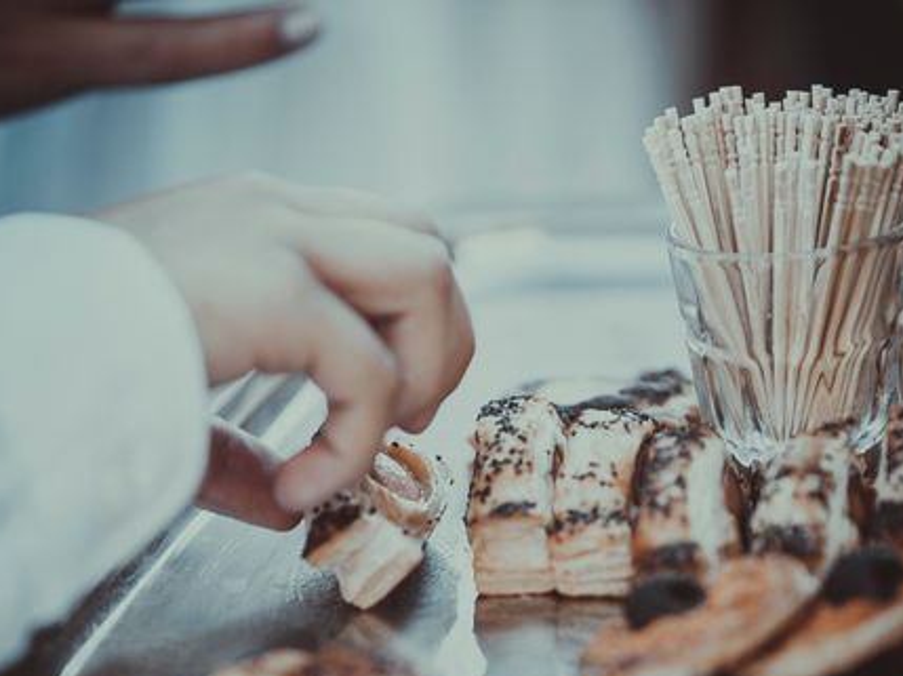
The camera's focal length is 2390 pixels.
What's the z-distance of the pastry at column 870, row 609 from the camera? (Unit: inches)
19.0 inches
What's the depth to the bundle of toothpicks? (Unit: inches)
21.3 inches
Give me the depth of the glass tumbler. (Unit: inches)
22.0 inches
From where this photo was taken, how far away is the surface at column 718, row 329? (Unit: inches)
22.3 inches
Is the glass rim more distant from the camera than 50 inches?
No
